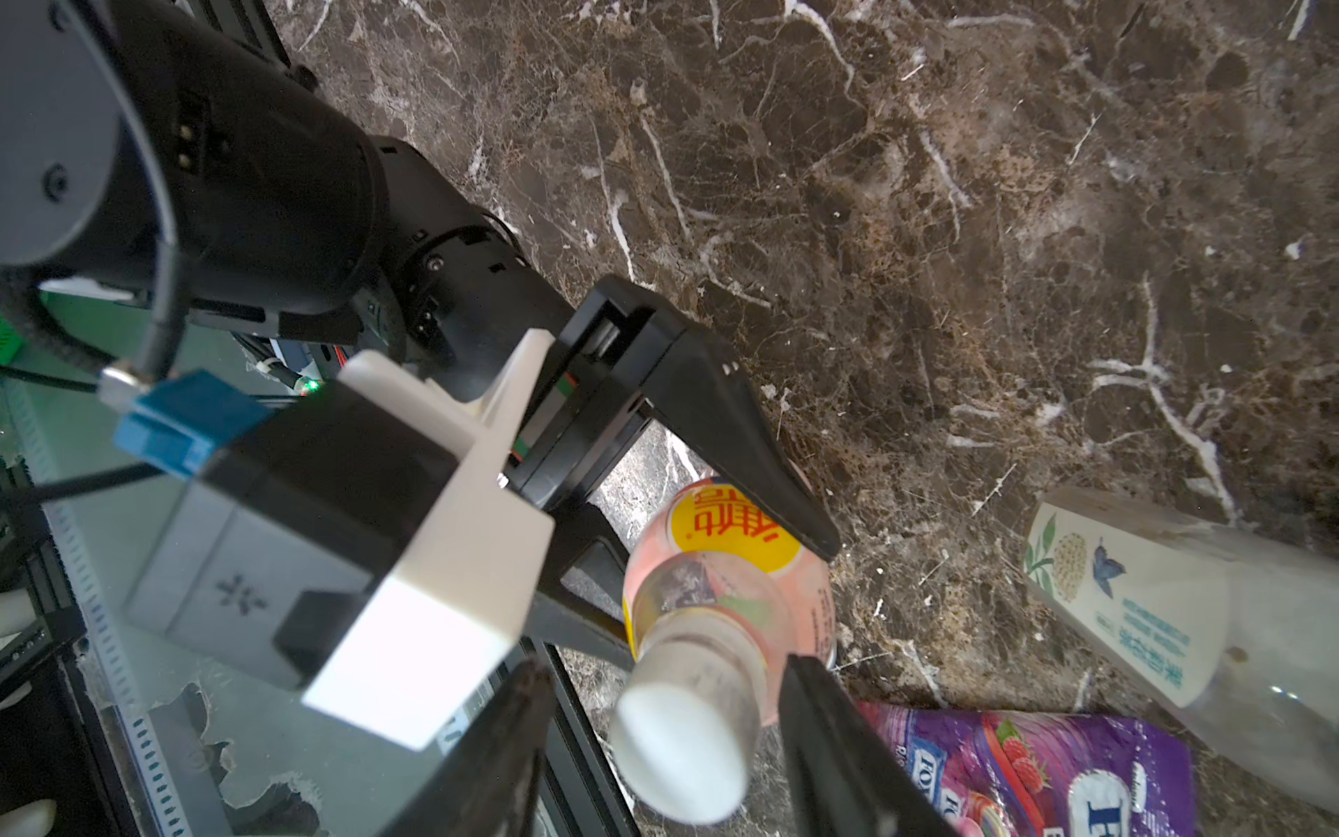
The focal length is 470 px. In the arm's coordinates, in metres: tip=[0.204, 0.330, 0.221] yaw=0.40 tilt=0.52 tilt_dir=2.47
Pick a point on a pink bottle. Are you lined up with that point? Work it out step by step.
Pink bottle: pixel (727, 594)
Spot straight below the gripper: (756, 498)
Gap right in the picture ~ 0.006 m (as if seen from straight overhead; perspective puts the point's pixel left of the landing spot)
Gap up in the picture ~ 0.007 m (as if seen from straight overhead; perspective puts the point's pixel below the landing spot)
Picture right, in the arm's axes = (cos(yaw), sin(yaw)) = (cos(0.40), sin(0.40)) = (0.921, 0.389)
Picture up, in the arm's axes = (-sin(yaw), cos(yaw)) = (-0.389, 0.921)
Move = gap right * picture right + gap up * picture up = 0.006 * (0.921, 0.389) + 0.007 * (-0.389, 0.921) = (0.003, 0.009) m
New position = tip + move = (0.204, 0.330) + (0.003, 0.009) = (0.207, 0.339) m
Distance to move = sqrt(0.003**2 + 0.009**2) = 0.009 m
Lined up (within 0.02 m)? 0.009 < 0.02, so yes
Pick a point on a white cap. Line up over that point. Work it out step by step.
White cap: pixel (685, 725)
Spot straight below the gripper: (756, 498)
Gap right in the picture ~ 0.002 m
Gap up in the picture ~ -0.010 m
Picture right, in the arm's axes = (cos(yaw), sin(yaw)) = (cos(0.40), sin(0.40)) = (0.921, 0.389)
Picture up, in the arm's axes = (-sin(yaw), cos(yaw)) = (-0.389, 0.921)
Move = gap right * picture right + gap up * picture up = 0.002 * (0.921, 0.389) + (-0.010) * (-0.389, 0.921) = (0.006, -0.008) m
New position = tip + move = (0.204, 0.330) + (0.006, -0.008) = (0.210, 0.322) m
Distance to move = sqrt(0.006**2 + (-0.008)**2) = 0.010 m
Already lined up (within 0.02 m)? 0.010 < 0.02, so yes
